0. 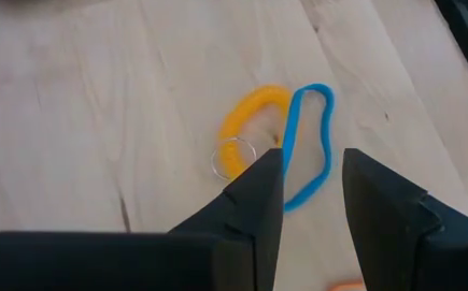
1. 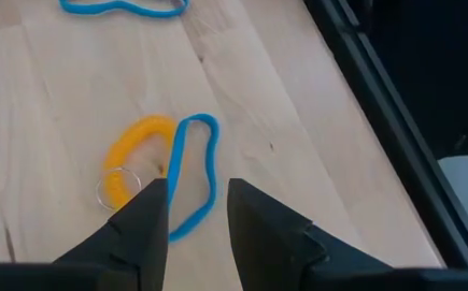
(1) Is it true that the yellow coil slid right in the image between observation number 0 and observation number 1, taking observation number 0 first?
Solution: No.
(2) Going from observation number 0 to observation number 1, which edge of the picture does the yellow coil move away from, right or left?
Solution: Right.
